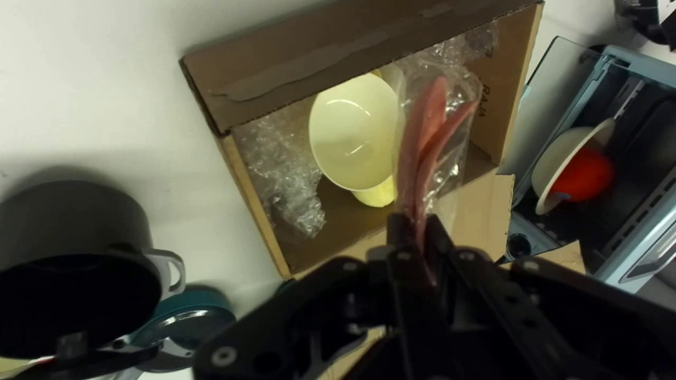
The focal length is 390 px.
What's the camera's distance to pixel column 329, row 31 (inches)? The camera is 10.6 inches from pixel column 329, row 31.
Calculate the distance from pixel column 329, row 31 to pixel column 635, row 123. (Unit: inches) The distance is about 22.0 inches.
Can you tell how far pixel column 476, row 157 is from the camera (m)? I'd estimate 0.373 meters.
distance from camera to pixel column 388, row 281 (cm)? The camera is 11.4 centimeters from pixel column 388, row 281.
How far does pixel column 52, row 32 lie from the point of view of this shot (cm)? About 24.1 centimeters.
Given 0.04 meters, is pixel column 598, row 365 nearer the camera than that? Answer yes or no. no
